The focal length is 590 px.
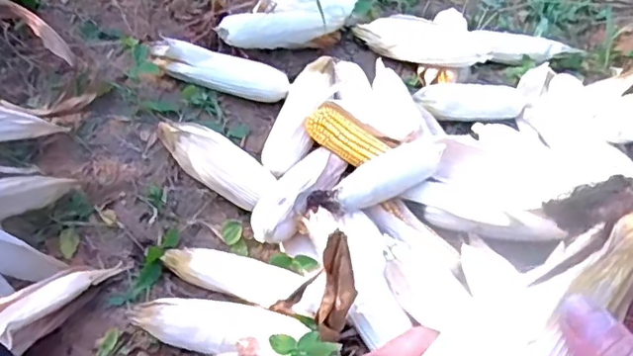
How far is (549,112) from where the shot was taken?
1009 mm

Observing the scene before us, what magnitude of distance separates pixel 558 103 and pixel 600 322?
0.868m

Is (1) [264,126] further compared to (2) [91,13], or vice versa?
(2) [91,13]

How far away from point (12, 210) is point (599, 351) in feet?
2.476

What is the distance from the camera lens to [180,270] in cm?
76.2

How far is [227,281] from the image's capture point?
76.3cm

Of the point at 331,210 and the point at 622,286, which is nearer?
the point at 622,286

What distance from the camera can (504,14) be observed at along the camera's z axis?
3.794 ft

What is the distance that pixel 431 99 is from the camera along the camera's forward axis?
945mm

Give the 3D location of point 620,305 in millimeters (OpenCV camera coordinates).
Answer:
(118, 49, 231)

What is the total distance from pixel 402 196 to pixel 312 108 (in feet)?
0.647

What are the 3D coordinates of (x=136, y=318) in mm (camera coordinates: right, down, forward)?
(-220, 173, 727)

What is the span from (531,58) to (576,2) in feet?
0.962

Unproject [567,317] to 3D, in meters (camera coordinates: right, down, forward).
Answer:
(0.093, 0.052, 0.220)

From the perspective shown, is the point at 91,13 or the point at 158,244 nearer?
the point at 158,244

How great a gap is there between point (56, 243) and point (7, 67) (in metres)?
0.395

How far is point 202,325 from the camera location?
693 mm

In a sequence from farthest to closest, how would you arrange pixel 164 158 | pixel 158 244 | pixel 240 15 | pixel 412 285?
1. pixel 240 15
2. pixel 164 158
3. pixel 158 244
4. pixel 412 285

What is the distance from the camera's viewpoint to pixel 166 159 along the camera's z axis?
0.883 m

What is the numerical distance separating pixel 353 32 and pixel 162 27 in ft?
1.120

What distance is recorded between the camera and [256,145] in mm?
933

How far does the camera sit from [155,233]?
0.813 meters

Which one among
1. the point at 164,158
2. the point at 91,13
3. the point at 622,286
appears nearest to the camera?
the point at 622,286
